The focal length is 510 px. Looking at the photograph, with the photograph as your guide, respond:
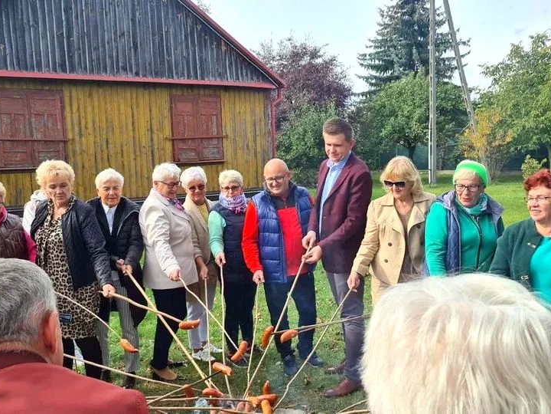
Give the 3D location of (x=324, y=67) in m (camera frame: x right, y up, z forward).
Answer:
(2.64, 7.47, 27.56)

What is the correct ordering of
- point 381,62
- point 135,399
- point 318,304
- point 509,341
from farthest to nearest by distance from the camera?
point 381,62 > point 318,304 > point 135,399 > point 509,341

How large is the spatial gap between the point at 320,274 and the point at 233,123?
6.36 m

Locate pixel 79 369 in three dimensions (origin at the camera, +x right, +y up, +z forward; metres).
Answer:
(-1.69, -1.41, 4.37)

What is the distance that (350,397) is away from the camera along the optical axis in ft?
13.0

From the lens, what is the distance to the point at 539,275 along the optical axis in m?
3.00

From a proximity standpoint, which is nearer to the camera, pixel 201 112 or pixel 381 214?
pixel 381 214

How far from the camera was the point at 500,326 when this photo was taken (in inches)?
37.8

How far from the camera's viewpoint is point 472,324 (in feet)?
3.17

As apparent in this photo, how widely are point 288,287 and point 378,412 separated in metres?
3.36

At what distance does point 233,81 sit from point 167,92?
1.70 meters

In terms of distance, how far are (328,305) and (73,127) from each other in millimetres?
7743

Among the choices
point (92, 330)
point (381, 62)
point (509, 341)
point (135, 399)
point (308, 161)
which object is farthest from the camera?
point (381, 62)

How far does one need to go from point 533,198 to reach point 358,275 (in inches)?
54.5

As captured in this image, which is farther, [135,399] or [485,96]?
[485,96]

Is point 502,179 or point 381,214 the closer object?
point 381,214

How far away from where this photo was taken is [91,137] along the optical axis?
11.4m

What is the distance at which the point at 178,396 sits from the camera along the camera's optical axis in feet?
8.51

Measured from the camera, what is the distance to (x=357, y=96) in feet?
106

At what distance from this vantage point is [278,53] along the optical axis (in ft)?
95.8

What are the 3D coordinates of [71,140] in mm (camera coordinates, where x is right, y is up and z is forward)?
(-4533, 1471, 11199)

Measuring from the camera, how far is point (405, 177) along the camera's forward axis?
3752 mm

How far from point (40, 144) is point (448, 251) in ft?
32.0
